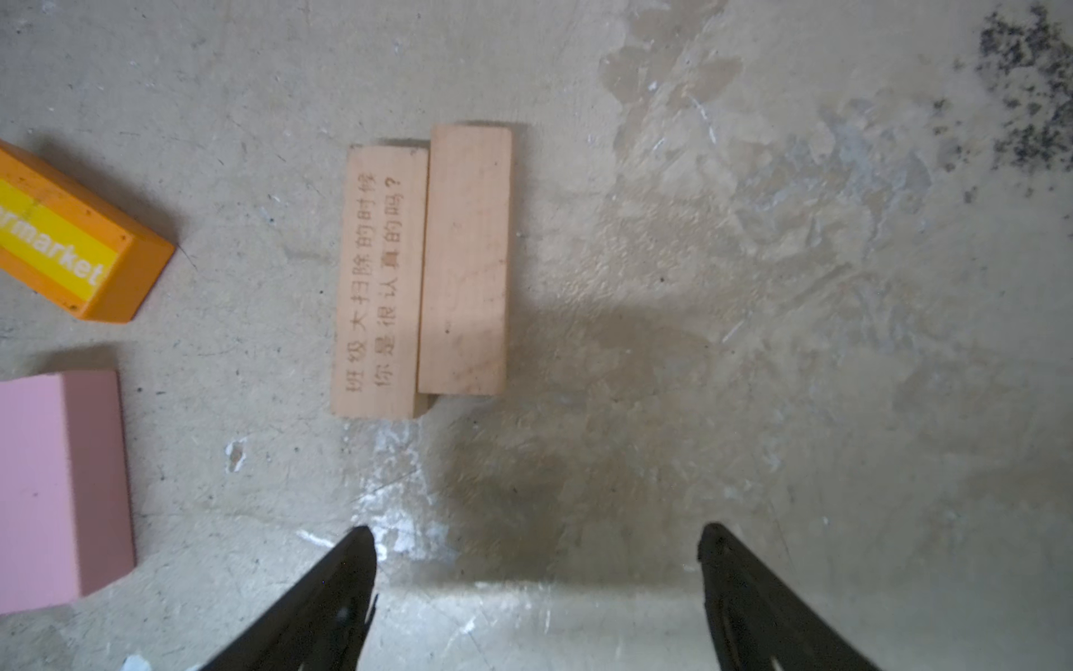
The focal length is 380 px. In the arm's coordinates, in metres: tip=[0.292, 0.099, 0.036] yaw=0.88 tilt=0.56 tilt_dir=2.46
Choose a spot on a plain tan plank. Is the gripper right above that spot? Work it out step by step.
Plain tan plank: pixel (467, 236)
Spot straight below the gripper: (531, 509)
Offset right in the picture ≈ -0.019 m
Offset up in the picture ≈ 0.079 m
Picture right, in the arm's axes = (cos(yaw), sin(yaw)) = (cos(0.88), sin(0.88)) = (0.637, 0.771)
Picture up, in the arm's axes = (-sin(yaw), cos(yaw)) = (-0.771, 0.637)
Move = offset right × picture right + offset up × picture up = -0.019 × (0.637, 0.771) + 0.079 × (-0.771, 0.637) = (-0.073, 0.036) m
Target = tip + move = (0.292, 0.099) + (-0.073, 0.036) = (0.219, 0.135) m
Length of the move = √((-0.073)² + 0.036²) = 0.081 m
Lined up (within 0.02 m)? 0.081 ≥ 0.02, so no
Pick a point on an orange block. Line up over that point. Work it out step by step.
Orange block: pixel (87, 245)
Spot straight below the gripper: (531, 509)
Offset right in the picture ≈ -0.129 m
Offset up in the picture ≈ 0.075 m
Picture right, in the arm's axes = (cos(yaw), sin(yaw)) = (cos(0.88), sin(0.88)) = (0.637, 0.771)
Picture up, in the arm's axes = (-sin(yaw), cos(yaw)) = (-0.771, 0.637)
Move = offset right × picture right + offset up × picture up = -0.129 × (0.637, 0.771) + 0.075 × (-0.771, 0.637) = (-0.140, -0.052) m
Target = tip + move = (0.292, 0.099) + (-0.140, -0.052) = (0.152, 0.047) m
Length of the move = √((-0.140)² + (-0.052)²) = 0.149 m
Lined up before moving (within 0.02 m)? 0.149 ≥ 0.02, so no
